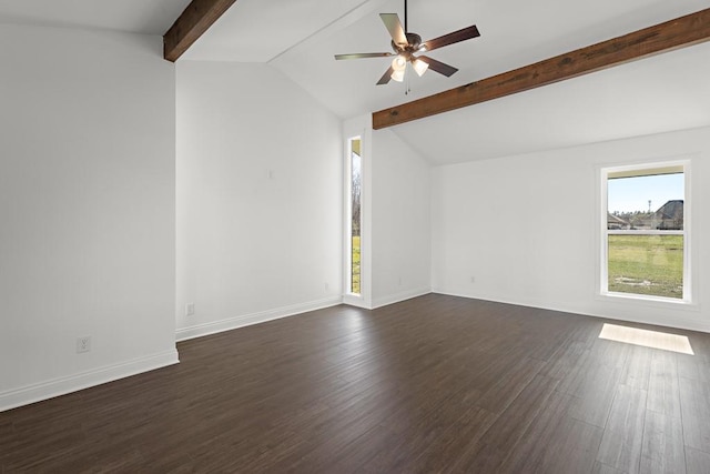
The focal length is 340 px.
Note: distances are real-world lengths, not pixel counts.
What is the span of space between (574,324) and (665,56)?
317 cm

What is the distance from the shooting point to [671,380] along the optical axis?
2906 millimetres

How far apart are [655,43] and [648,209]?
260cm

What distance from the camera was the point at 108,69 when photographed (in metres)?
2.89

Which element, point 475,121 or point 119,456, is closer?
point 119,456

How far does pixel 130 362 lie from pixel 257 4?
3368 mm

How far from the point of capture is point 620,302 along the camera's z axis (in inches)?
187

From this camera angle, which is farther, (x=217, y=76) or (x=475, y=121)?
(x=475, y=121)

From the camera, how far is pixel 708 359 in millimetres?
3355

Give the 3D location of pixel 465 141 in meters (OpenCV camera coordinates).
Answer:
(1.81, -1.57, 5.59)

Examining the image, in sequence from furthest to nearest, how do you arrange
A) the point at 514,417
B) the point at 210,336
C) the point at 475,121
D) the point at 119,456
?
1. the point at 475,121
2. the point at 210,336
3. the point at 514,417
4. the point at 119,456

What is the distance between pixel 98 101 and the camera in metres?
2.84

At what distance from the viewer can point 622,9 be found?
2.92 meters

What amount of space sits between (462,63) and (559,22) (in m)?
1.02

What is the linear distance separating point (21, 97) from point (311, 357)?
10.3 ft

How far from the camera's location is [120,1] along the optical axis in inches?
99.3

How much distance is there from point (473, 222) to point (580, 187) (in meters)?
1.75

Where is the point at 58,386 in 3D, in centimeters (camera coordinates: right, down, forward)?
(-233, 117, 267)

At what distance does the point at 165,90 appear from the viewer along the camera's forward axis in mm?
3193

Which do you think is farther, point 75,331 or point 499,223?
point 499,223

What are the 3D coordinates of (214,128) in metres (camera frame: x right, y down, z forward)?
(-1.70, -1.32, 4.12)

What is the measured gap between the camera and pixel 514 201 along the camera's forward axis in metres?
5.78

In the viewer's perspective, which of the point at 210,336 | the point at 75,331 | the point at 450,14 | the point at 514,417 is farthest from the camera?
the point at 210,336
